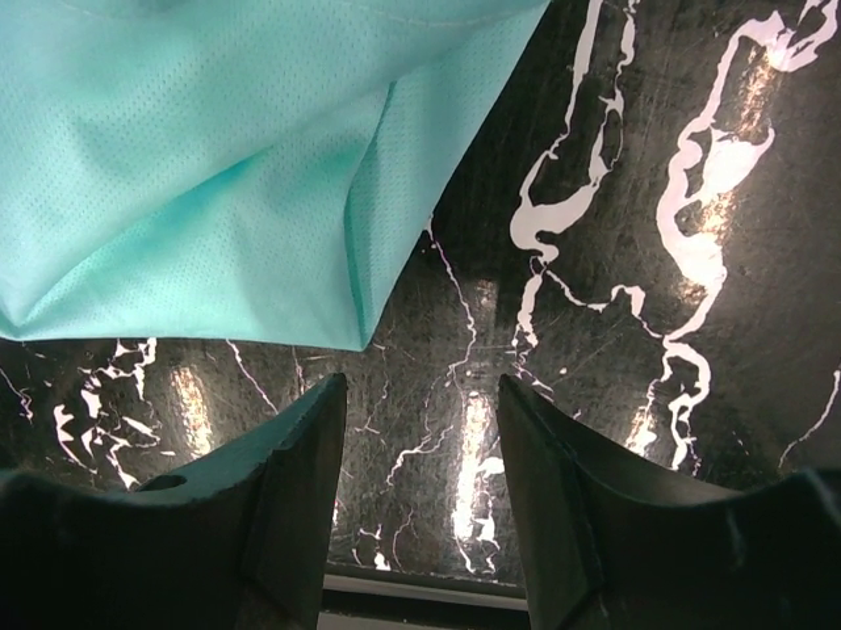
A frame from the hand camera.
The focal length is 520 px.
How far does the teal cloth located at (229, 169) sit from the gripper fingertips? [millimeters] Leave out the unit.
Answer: 76
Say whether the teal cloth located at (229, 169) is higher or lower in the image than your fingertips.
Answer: higher
